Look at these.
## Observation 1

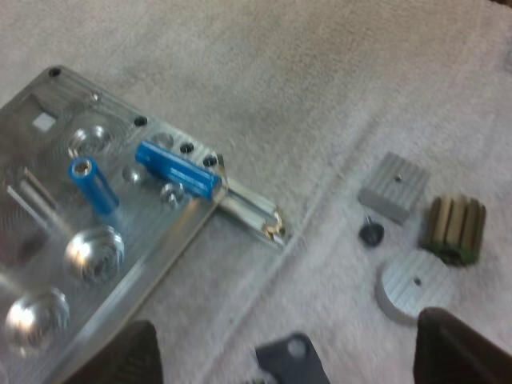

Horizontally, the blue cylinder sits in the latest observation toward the left.
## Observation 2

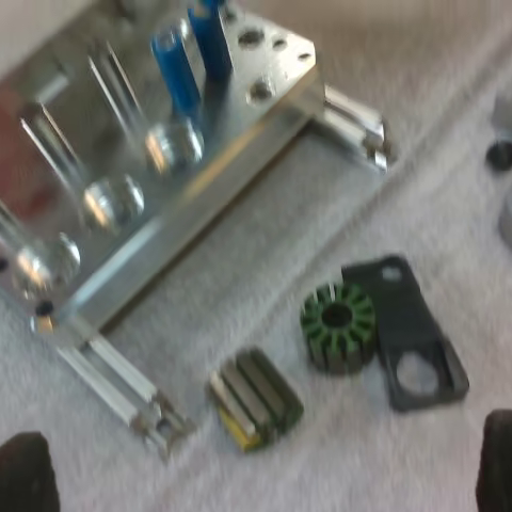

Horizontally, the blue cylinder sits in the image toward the left.
